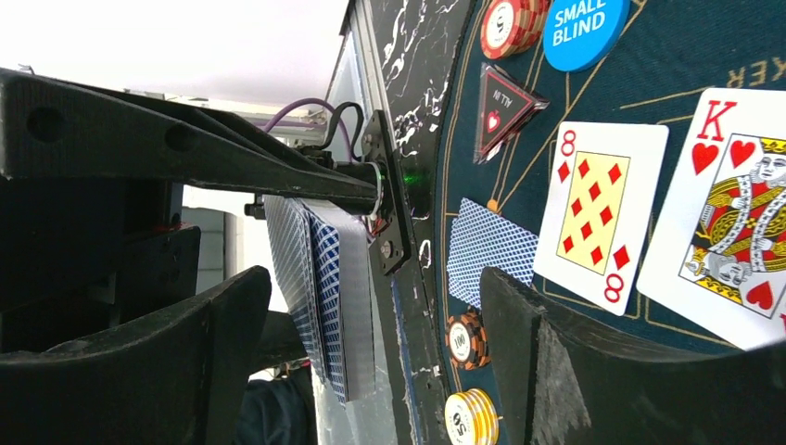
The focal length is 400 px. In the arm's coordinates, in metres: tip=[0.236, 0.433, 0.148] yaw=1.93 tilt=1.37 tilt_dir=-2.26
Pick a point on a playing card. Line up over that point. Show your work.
Playing card: at (607, 153)
Going straight down, the gripper lands at: (372, 274)
Error right in the image ~ 0.010 m
Error up in the image ~ 0.058 m
Image right, in the arm's axes = (cos(yaw), sin(yaw)) = (cos(1.93), sin(1.93)) = (-0.352, 0.936)
Image up, in the arm's axes = (-sin(yaw), cos(yaw)) = (-0.936, -0.352)
Move = error right * image right + error up * image up = 0.010 * (-0.352, 0.936) + 0.058 * (-0.936, -0.352) = (-0.058, -0.011) m
Target = tip + move = (0.236, 0.433) + (-0.058, -0.011) = (0.178, 0.422) m
Distance to move = sqrt((-0.058)**2 + (-0.011)**2) = 0.059 m
Lined up to begin with (within 0.02 m)? 0.059 >= 0.02, so no
